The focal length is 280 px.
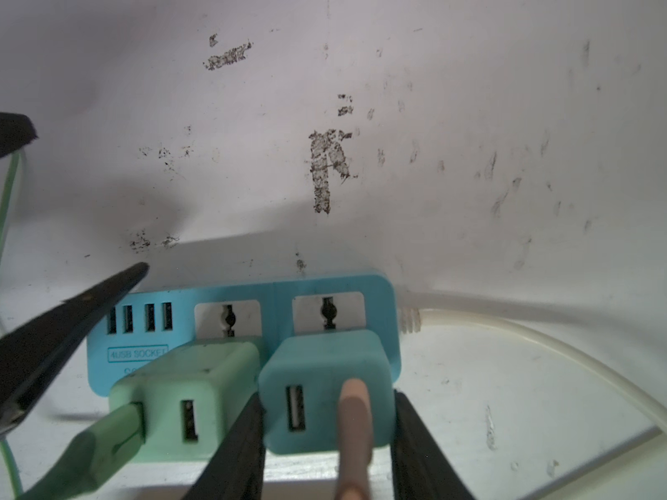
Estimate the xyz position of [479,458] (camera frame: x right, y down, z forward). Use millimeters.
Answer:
(76, 102, 150)

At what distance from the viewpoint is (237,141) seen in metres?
0.17

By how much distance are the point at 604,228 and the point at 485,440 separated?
0.392 feet

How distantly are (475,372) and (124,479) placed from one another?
0.711 ft

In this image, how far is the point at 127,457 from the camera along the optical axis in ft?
0.29

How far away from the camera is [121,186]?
178 mm

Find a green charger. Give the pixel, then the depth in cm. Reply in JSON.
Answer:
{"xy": [189, 381], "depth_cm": 9.5}

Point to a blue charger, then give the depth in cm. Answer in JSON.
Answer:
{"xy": [319, 360], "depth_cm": 8.4}

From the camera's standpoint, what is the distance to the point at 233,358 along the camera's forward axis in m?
0.11

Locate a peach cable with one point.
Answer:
(355, 416)

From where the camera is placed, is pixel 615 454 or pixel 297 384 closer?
pixel 297 384

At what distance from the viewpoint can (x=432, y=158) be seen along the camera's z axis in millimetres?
157

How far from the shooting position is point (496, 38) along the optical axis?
0.511 ft

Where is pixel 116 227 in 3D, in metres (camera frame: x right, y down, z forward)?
(-0.139, -0.013, 0.177)

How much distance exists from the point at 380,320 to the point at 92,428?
105 millimetres

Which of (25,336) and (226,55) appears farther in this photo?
(226,55)

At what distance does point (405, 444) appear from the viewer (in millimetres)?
77

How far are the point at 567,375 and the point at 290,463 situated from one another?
0.508ft

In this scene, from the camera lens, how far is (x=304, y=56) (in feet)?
0.55

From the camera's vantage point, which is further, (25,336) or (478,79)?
(478,79)
